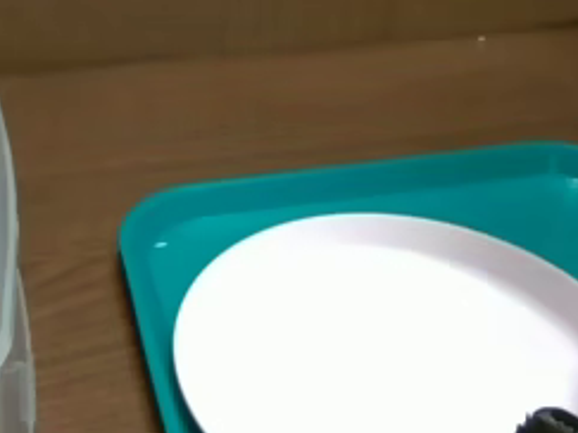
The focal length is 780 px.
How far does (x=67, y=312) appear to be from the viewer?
35.6 centimetres

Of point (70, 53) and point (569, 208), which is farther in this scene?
point (70, 53)

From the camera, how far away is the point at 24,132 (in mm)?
497

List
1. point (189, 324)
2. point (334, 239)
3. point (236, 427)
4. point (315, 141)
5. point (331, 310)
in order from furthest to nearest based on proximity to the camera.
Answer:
point (315, 141), point (334, 239), point (331, 310), point (189, 324), point (236, 427)

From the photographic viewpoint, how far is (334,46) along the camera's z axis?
2.137 ft

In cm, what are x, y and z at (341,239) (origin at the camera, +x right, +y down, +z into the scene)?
(2.4, 1.1, 39.4)

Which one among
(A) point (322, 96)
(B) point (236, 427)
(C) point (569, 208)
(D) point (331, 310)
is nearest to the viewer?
(B) point (236, 427)

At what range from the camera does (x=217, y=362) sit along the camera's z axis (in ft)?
1.065

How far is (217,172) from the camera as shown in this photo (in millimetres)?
474

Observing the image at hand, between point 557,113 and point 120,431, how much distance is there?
1.305ft

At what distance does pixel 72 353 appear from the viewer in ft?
1.097

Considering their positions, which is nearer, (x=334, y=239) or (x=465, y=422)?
(x=465, y=422)

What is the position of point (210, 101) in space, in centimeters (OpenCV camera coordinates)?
(-5.8, -8.3, 55.3)

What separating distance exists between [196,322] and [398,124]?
10.22 inches

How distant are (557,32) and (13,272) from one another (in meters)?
0.605

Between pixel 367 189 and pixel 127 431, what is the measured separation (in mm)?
211

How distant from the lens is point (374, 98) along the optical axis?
572mm

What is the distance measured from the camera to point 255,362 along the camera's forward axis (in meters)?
0.333

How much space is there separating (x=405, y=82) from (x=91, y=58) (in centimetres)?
24.1

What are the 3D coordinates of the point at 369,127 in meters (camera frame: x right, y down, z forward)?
(0.052, -0.061, 0.536)

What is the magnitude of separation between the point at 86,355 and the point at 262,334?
78 millimetres

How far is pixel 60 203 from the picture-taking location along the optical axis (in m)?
0.430

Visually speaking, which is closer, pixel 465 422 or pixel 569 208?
pixel 465 422
